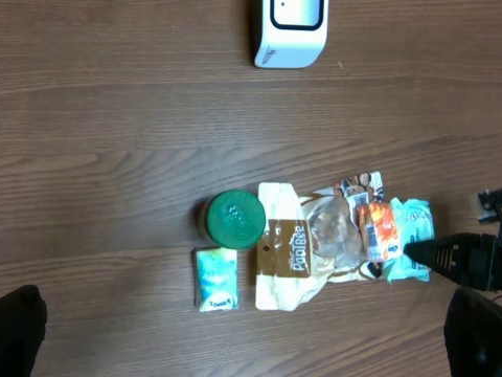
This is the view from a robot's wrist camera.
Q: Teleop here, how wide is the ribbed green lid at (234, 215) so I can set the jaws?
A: around 6.6 cm
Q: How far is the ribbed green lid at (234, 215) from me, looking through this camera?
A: around 36.9 cm
